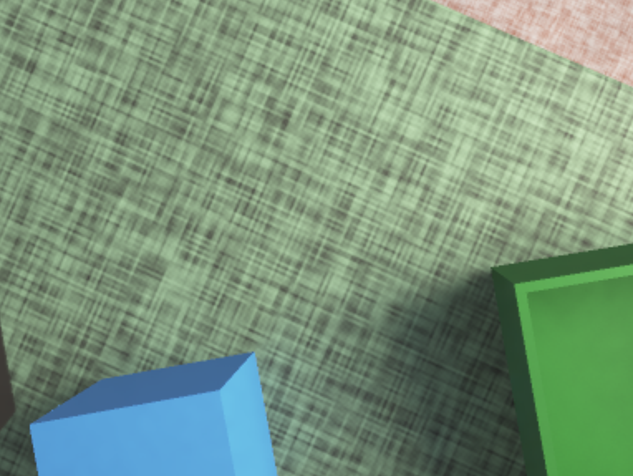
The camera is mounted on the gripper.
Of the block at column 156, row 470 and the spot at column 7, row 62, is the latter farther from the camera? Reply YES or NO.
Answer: YES
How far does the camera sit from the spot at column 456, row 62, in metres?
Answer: I'd estimate 0.209 metres.
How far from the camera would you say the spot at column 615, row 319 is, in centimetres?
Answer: Estimated at 20.5 centimetres.
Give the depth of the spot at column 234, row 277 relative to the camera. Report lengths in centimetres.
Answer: 22.1 centimetres or so.
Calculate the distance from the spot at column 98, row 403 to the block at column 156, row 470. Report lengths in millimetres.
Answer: I get 26 millimetres.
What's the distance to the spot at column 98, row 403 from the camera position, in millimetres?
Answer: Approximately 192 millimetres.
